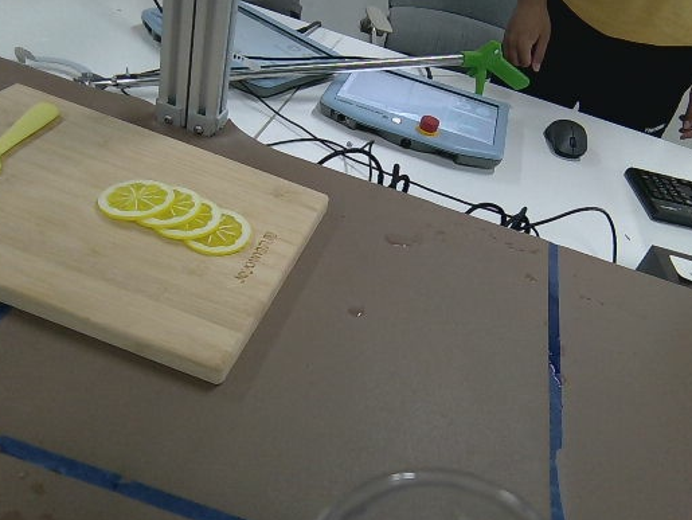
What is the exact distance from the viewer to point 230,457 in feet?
1.255

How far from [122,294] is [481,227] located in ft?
1.198

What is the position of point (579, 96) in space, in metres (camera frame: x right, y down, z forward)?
(0.492, -0.345, 1.292)

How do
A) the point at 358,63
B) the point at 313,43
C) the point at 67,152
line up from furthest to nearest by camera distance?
1. the point at 313,43
2. the point at 358,63
3. the point at 67,152

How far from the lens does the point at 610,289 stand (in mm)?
611

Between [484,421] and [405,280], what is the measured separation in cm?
15.0

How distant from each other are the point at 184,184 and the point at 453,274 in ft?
0.838

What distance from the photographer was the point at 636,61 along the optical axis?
1.212 metres

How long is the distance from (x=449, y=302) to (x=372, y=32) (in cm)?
141.2

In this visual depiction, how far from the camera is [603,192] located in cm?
100.2

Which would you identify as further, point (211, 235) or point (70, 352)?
point (211, 235)

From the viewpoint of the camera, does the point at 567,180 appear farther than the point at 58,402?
Yes

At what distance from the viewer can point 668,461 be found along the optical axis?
457 millimetres

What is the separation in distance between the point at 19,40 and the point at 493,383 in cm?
87.4

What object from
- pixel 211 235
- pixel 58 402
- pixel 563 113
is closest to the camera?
pixel 58 402

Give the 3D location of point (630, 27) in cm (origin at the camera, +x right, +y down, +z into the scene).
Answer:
(53.9, -44.0, 115.9)

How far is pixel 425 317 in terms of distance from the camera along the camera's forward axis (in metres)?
0.520

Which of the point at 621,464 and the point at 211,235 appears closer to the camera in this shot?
the point at 621,464

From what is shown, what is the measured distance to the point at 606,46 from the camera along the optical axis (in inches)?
47.71

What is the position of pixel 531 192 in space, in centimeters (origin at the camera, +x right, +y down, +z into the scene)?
(28.5, -10.3, 94.5)

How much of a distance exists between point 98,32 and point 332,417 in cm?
86.5

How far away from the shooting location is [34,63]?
2.964 feet

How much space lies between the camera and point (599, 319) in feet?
1.875
